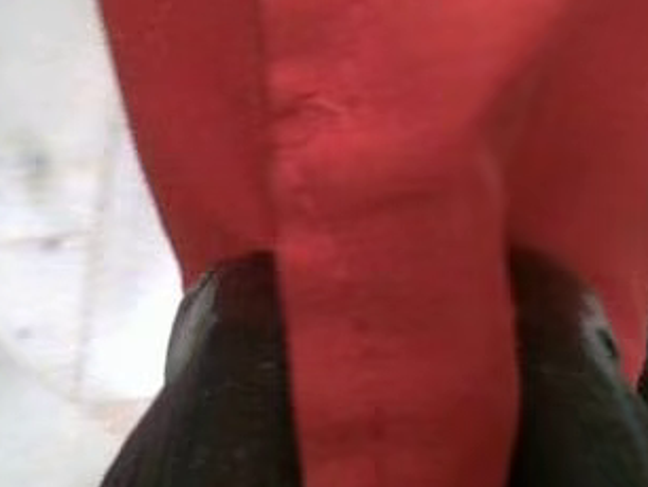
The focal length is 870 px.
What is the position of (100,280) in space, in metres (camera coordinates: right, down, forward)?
(-0.188, 0.031, 0.708)

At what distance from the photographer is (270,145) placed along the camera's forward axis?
0.06 m

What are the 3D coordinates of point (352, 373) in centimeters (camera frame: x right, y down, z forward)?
(0.2, 0.9, 5.9)

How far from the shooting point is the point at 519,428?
2.33 inches

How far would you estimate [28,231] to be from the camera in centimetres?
72.4

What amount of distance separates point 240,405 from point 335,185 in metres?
0.02

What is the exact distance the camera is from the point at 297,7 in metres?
0.06

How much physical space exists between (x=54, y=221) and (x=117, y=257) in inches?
2.64

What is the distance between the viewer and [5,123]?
0.76 meters

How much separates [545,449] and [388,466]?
11mm

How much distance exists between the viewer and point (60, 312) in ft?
2.31

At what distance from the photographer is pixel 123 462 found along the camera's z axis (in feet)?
0.20

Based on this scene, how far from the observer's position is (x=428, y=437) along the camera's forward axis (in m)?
0.06

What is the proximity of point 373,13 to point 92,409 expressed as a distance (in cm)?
66.8

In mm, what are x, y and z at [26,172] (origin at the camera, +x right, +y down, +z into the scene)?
(-262, -63, 741)

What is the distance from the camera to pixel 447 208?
60 mm
